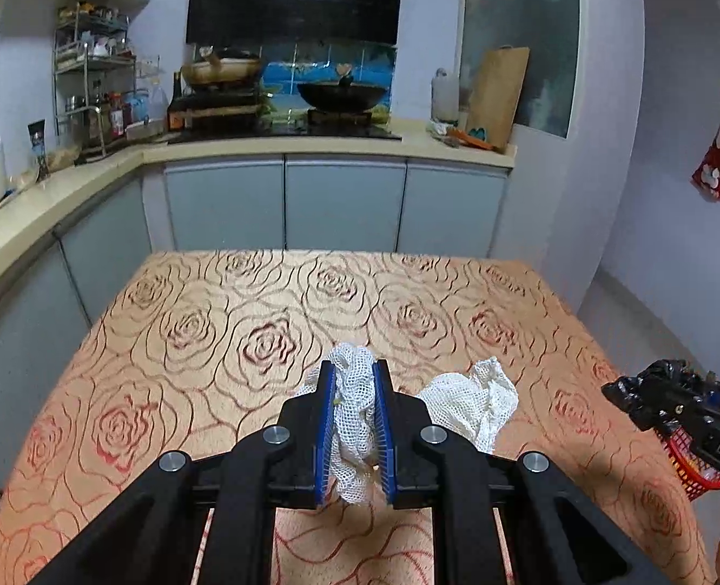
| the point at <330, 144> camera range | 87.0 cm |
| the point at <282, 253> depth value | 48.7 cm |
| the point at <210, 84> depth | 84.7 cm |
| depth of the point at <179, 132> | 101.2 cm |
